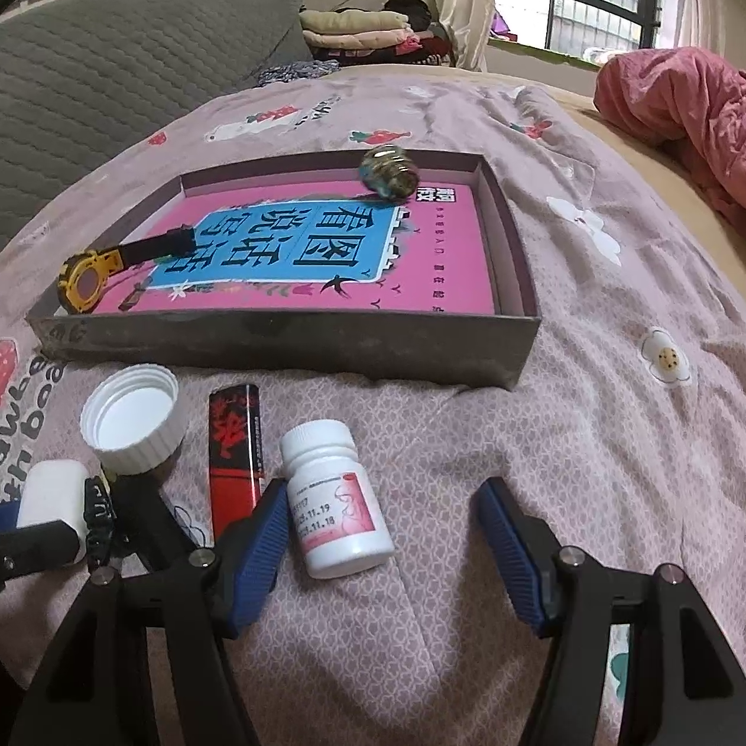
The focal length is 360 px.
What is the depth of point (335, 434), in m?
0.117
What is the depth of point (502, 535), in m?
0.092
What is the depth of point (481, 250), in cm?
20.1
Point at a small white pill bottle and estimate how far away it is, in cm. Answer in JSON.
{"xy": [333, 498], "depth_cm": 10.3}
